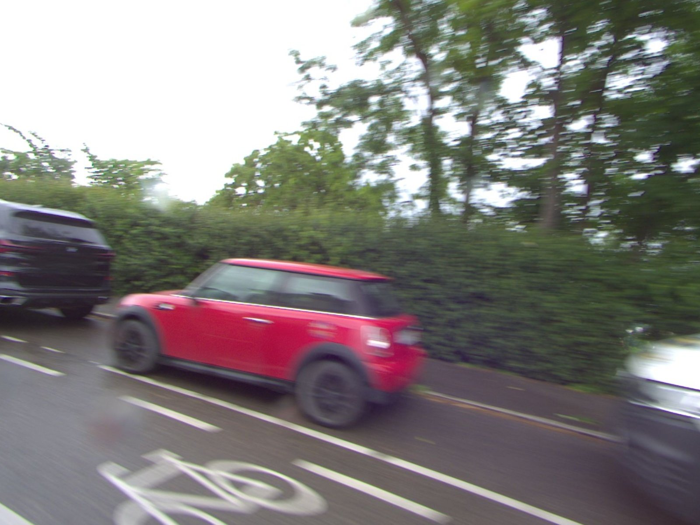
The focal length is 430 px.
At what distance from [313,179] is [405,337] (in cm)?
1841

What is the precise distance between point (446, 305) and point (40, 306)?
6.37 m

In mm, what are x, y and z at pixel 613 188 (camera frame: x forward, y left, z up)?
(7094, -4457, 1198)

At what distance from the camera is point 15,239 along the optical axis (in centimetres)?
608

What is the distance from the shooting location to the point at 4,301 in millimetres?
6045

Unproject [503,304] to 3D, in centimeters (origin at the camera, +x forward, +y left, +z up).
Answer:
(682, -248, -66)

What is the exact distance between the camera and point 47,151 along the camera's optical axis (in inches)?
666

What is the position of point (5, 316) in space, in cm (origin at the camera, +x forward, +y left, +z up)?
(693, 530, -80)

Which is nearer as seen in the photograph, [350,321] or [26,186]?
[350,321]

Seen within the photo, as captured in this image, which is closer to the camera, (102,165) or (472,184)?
(472,184)

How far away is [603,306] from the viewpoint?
20.1ft

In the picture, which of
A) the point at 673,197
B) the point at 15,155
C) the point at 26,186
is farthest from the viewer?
the point at 15,155

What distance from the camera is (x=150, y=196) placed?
38.9 ft

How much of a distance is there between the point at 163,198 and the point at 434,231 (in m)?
7.30

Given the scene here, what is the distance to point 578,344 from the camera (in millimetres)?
6314

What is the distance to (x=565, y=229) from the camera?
766 cm

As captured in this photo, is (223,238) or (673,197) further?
(223,238)

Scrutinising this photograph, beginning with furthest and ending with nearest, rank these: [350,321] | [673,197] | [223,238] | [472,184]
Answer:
[472,184], [223,238], [673,197], [350,321]

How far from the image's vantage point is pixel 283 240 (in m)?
8.77

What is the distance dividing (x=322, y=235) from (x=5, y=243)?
4.67m

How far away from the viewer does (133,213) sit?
10428mm

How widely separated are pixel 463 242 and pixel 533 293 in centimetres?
153

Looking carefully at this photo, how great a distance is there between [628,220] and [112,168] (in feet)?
59.8
